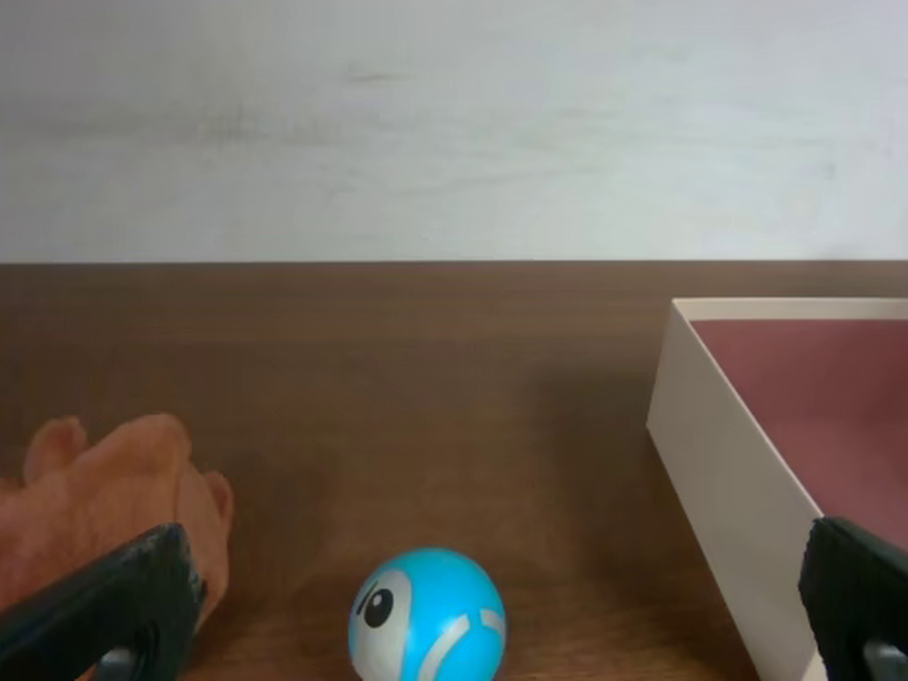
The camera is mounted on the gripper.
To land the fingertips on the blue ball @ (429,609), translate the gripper 3 cm to the left, 11 cm down and 8 cm forward.
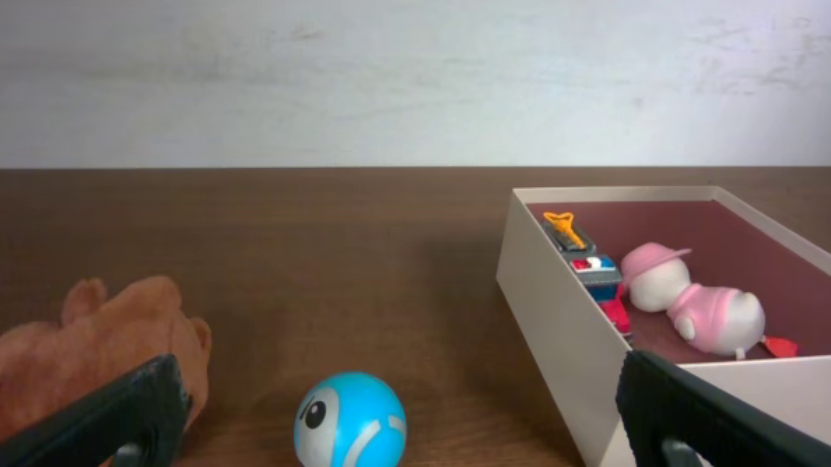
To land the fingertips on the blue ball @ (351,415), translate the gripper 3 cm to the left, 11 cm down and 8 cm forward.
